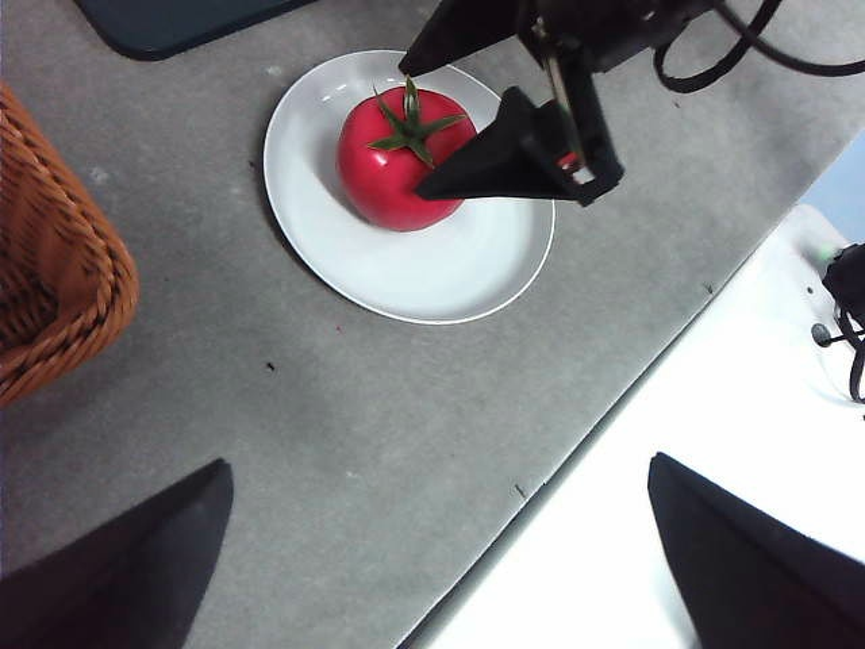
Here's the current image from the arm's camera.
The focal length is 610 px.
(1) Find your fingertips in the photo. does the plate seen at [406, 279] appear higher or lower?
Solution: Higher.
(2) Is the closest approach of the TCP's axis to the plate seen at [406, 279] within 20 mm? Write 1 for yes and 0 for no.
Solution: 0
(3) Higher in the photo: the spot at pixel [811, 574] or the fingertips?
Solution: The fingertips.
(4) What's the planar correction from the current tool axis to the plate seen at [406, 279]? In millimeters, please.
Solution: 23 mm to the left, then 34 mm down.
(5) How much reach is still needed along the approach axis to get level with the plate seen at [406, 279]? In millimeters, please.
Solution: ~256 mm.
